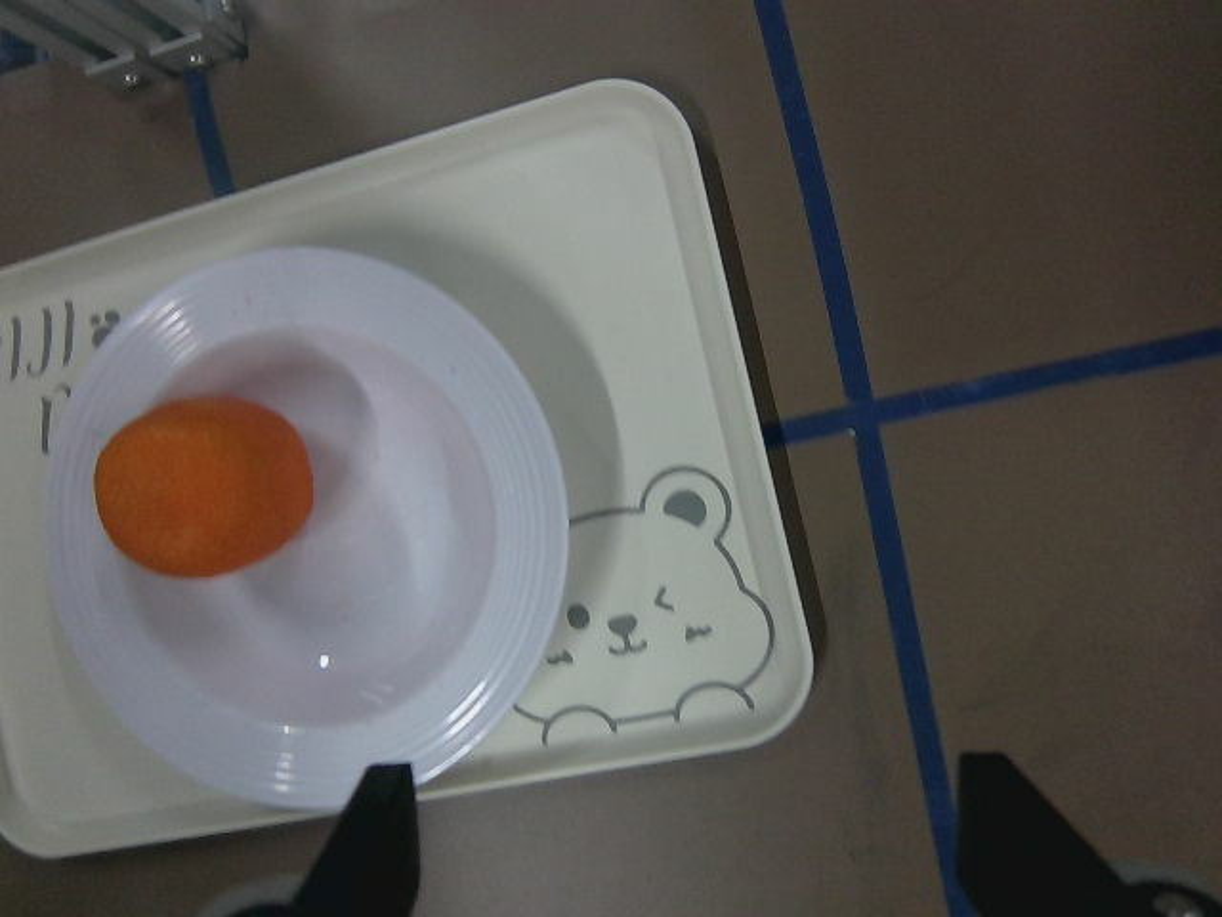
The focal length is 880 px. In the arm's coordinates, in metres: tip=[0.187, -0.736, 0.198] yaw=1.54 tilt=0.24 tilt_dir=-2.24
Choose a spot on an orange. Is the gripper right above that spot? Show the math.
Orange: pixel (205, 482)
Going straight down, the gripper lands at: (742, 628)
Offset right in the image ≈ -0.186 m
Offset up in the image ≈ 0.059 m
Image right, in the arm's axes = (cos(yaw), sin(yaw)) = (cos(1.54), sin(1.54)) = (0.031, 1.000)
Image up, in the arm's axes = (-sin(yaw), cos(yaw)) = (-1.000, 0.031)
Move = offset right · image right + offset up · image up = -0.186 · (0.031, 1.000) + 0.059 · (-1.000, 0.031) = (-0.065, -0.184) m
New position = tip + move = (0.187, -0.736) + (-0.065, -0.184) = (0.122, -0.920) m
Distance to move = √((-0.065)² + (-0.184)²) = 0.195 m
Lined up (within 0.02 m)? 0.195 ≥ 0.02, so no
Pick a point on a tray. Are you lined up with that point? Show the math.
Tray: pixel (554, 211)
Going straight down, the gripper lands at: (742, 628)
Offset right in the image ≈ -0.071 m
Offset up in the image ≈ 0.167 m
Image right, in the arm's axes = (cos(yaw), sin(yaw)) = (cos(1.54), sin(1.54)) = (0.031, 1.000)
Image up, in the arm's axes = (-sin(yaw), cos(yaw)) = (-1.000, 0.031)
Move = offset right · image right + offset up · image up = -0.071 · (0.031, 1.000) + 0.167 · (-1.000, 0.031) = (-0.169, -0.066) m
New position = tip + move = (0.187, -0.736) + (-0.169, -0.066) = (0.018, -0.802) m
Distance to move = √((-0.169)² + (-0.066)²) = 0.181 m
Lined up (within 0.02 m)? 0.181 ≥ 0.02, so no
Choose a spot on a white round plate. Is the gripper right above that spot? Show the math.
White round plate: pixel (384, 639)
Going straight down, the gripper lands at: (742, 628)
Offset right in the image ≈ -0.151 m
Offset up in the image ≈ -0.007 m
Image right, in the arm's axes = (cos(yaw), sin(yaw)) = (cos(1.54), sin(1.54)) = (0.031, 1.000)
Image up, in the arm's axes = (-sin(yaw), cos(yaw)) = (-1.000, 0.031)
Move = offset right · image right + offset up · image up = -0.151 · (0.031, 1.000) + (-0.007) · (-1.000, 0.031) = (0.002, -0.151) m
New position = tip + move = (0.187, -0.736) + (0.002, -0.151) = (0.189, -0.887) m
Distance to move = √(0.002² + (-0.151)²) = 0.151 m
Lined up (within 0.02 m)? 0.151 ≥ 0.02, so no
